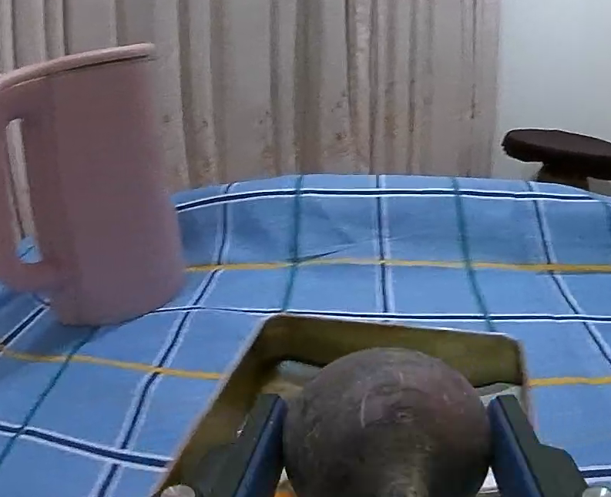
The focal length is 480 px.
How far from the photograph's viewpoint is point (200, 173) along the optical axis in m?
1.21

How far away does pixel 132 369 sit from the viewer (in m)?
0.30

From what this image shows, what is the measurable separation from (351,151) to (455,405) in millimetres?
1483

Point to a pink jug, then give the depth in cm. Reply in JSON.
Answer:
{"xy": [79, 193], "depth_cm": 33.1}

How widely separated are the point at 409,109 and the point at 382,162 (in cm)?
29.1

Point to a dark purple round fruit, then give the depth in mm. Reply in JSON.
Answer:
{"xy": [387, 439], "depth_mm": 88}

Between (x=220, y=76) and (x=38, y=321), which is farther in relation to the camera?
(x=220, y=76)

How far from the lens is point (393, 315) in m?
0.35

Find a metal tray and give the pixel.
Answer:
(380, 336)

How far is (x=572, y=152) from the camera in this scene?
1.81 meters

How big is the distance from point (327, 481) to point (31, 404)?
0.27 metres

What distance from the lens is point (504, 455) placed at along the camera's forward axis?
90 mm

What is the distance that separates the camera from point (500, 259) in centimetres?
40.7

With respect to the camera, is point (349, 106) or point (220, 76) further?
point (349, 106)

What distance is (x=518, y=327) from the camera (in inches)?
12.62

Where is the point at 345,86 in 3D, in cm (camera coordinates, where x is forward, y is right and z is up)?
(143.5, 11.4, 51.2)

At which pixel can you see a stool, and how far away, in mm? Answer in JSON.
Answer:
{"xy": [565, 154], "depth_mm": 1838}

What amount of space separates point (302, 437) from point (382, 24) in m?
1.73

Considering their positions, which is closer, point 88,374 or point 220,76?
point 88,374

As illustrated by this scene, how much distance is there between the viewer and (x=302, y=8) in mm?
1302

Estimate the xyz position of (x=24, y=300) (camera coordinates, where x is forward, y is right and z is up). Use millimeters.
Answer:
(384, -265, -42)
